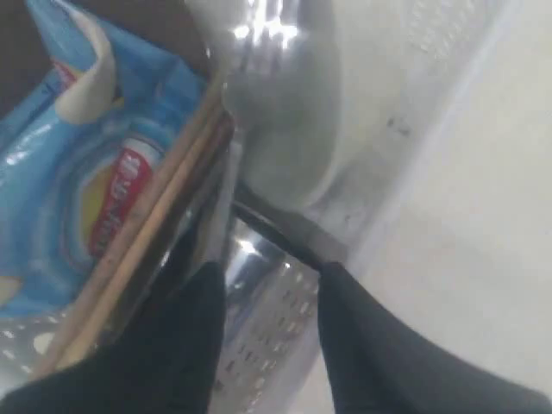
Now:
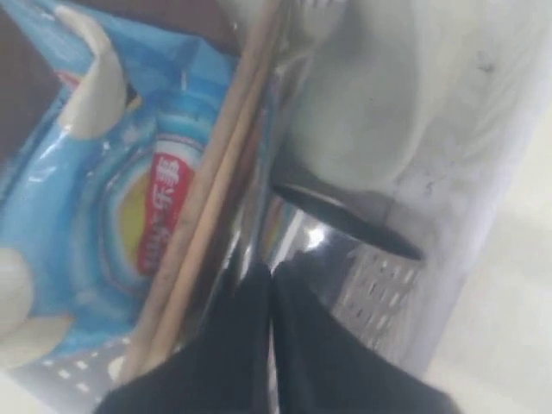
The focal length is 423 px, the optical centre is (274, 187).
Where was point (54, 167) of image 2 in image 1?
[43, 143]
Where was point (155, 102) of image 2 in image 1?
[134, 104]
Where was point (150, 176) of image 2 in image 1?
[114, 167]
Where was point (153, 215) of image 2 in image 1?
[109, 202]
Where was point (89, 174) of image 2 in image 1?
[68, 155]
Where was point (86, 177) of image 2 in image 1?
[66, 156]
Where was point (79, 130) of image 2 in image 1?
[72, 115]
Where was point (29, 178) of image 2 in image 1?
[17, 150]
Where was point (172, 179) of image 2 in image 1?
[131, 174]
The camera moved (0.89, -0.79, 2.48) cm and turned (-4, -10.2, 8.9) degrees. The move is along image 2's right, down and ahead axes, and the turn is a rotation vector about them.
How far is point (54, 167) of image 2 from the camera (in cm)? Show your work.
In image 1: (43, 143)
Lens distortion: small
Corrected for the turn = (43, 143) rotated by (4, 10.2, -8.9) degrees = (126, 146)
Disparity in x = 126 - 54 = 72 px
Pixels from centre = 126 - 274 = -148 px
Depth = (focal length * move right - pixels from centre * move ahead) / disparity = (423 * 0.89 - (-148) * 2.48) / 72 = (376.47 - (-367.04)) / 72 = 743.51 / 72 = 10.3 cm
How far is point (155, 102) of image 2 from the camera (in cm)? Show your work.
In image 1: (134, 104)
Lens distortion: small
Corrected for the turn = (134, 104) rotated by (4, 10.2, -8.9) degrees = (199, 94)
Disparity in x = 199 - 155 = 44 px
Pixels from centre = 199 - 274 = -75 px
Depth = (focal length * move right - pixels from centre * move ahead) / disparity = (423 * 0.89 - (-75) * 2.48) / 44 = (376.47 - (-186)) / 44 = 562.47 / 44 = 12.8 cm
